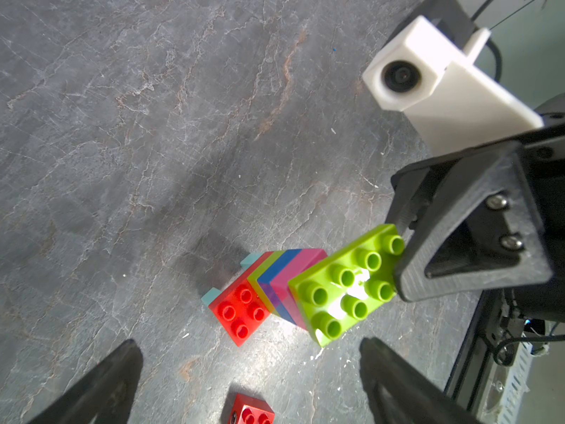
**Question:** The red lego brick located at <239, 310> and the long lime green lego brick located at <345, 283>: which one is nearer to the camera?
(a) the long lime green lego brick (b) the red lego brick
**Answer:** a

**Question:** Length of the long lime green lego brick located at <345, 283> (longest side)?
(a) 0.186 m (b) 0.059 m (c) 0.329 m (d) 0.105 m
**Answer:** b

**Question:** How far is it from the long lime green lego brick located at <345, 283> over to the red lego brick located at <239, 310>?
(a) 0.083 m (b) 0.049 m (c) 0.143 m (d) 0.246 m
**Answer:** a

